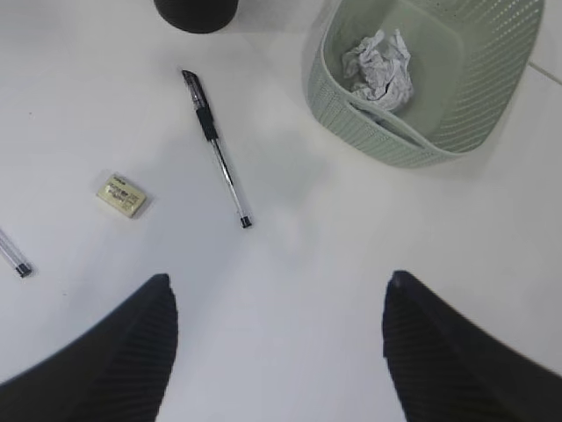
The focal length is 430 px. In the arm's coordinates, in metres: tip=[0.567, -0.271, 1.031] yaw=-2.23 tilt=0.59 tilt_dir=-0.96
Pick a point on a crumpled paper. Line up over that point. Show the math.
Crumpled paper: at (378, 66)
Spot straight below the gripper: (217, 264)
Error right in the picture ≈ 0.138 m
Error up in the picture ≈ 0.173 m
Picture right, in the arm's axes = (cos(yaw), sin(yaw)) = (cos(-2.23), sin(-2.23)) = (-0.612, -0.790)
Picture up, in the arm's axes = (-sin(yaw), cos(yaw)) = (0.790, -0.612)
Move = error right × picture right + error up × picture up = 0.138 × (-0.612, -0.790) + 0.173 × (0.790, -0.612) = (0.052, -0.215) m
New position = tip + move = (0.567, -0.271) + (0.052, -0.215) = (0.619, -0.486) m
Distance to move = √(0.052² + (-0.215)²) = 0.221 m
Lined up before moving (within 0.02 m)? 0.221 ≥ 0.02, so no
